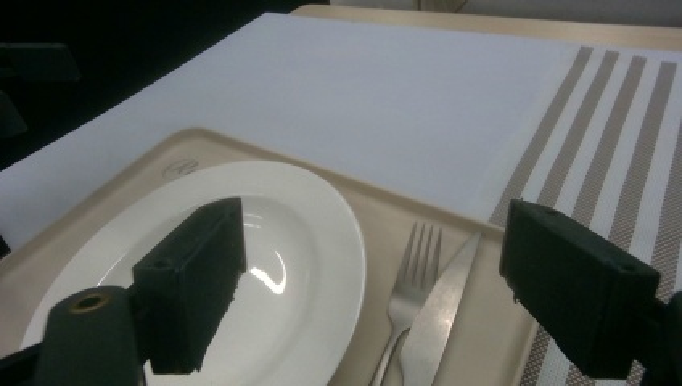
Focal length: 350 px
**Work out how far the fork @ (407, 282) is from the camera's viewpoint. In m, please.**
0.221m

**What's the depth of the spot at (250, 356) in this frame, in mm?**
209mm

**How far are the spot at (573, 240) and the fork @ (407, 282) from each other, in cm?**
15.5cm

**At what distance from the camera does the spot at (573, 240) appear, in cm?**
7.3cm

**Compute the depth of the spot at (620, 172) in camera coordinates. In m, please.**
0.249m

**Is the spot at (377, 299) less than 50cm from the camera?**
yes

